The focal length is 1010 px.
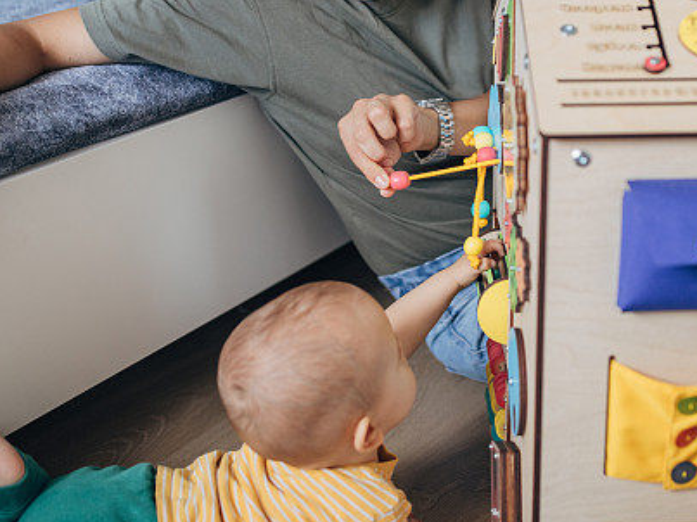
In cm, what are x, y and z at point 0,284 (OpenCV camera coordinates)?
(-35, 2, 106)

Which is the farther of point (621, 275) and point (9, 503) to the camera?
point (9, 503)

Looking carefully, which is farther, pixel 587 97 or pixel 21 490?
pixel 21 490

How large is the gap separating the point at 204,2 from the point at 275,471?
1.67 ft

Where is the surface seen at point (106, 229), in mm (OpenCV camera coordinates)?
(-267, -37, 1153)

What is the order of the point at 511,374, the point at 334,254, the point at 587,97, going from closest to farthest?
the point at 587,97, the point at 511,374, the point at 334,254

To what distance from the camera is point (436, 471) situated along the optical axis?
3.97 feet

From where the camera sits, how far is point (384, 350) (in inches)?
37.9

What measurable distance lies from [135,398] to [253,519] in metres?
0.44

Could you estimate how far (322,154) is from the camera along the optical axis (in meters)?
1.23

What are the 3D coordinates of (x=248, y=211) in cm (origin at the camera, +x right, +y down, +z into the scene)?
(-13, -6, 133)

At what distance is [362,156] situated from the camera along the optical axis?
3.29ft

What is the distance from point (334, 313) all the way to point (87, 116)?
0.36 meters

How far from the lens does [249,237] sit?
134cm

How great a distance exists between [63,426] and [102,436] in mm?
63

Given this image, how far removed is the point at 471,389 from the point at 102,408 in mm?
480

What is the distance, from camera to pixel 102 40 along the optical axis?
3.71 feet

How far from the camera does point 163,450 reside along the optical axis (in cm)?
126

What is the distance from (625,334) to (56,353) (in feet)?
2.11

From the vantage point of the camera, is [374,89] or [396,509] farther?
[374,89]

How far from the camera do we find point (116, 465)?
1.13 metres

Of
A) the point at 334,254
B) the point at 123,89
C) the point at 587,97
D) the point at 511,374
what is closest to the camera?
the point at 587,97

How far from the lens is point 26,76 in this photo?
3.62 ft
